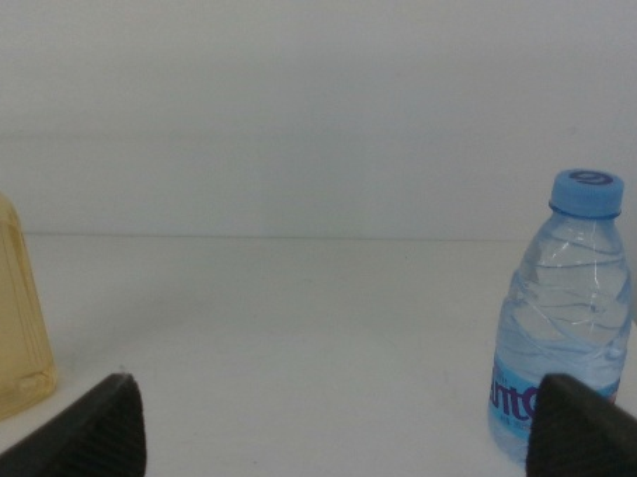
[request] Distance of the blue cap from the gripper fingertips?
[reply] 21.9 centimeters
